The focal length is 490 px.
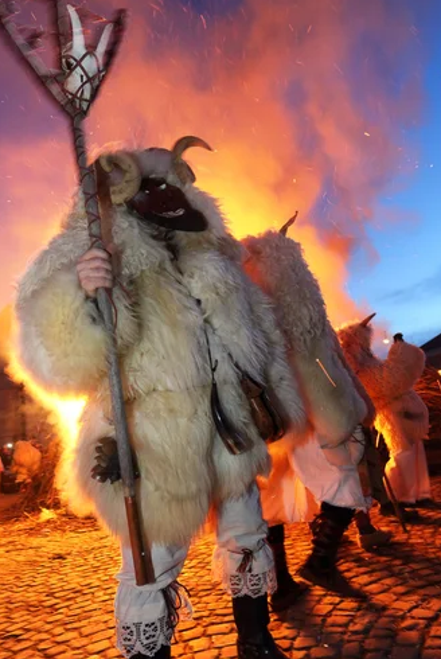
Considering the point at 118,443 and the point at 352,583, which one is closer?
the point at 118,443

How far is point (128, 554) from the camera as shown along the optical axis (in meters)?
1.91

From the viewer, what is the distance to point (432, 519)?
190 inches

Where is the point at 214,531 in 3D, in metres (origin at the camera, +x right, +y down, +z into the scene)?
(-0.03, 0.98, 2.33)

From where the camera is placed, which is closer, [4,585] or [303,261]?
[303,261]

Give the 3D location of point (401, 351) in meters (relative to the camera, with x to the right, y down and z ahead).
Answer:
(1.99, 0.25, 5.40)

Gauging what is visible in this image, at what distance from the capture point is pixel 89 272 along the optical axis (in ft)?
6.25

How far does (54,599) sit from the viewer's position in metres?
3.80

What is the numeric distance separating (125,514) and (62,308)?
33.4 inches

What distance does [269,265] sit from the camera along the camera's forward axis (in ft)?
10.1

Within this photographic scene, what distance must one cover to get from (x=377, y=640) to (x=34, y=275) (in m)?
2.37

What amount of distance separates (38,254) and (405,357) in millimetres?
4374

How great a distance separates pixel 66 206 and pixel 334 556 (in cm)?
272

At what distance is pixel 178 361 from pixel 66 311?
1.57 feet

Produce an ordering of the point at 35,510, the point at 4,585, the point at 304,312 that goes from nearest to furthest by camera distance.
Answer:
the point at 304,312 < the point at 4,585 < the point at 35,510

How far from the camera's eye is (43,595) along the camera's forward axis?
3.97 meters

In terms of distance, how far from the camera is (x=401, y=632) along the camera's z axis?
241 cm

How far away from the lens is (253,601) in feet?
7.26

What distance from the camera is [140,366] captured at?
1.99 metres

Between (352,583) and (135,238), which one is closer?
(135,238)

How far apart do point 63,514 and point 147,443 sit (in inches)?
290

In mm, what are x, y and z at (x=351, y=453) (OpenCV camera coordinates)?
(923, 876, 3425)

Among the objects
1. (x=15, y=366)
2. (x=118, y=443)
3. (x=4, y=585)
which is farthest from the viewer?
(x=4, y=585)
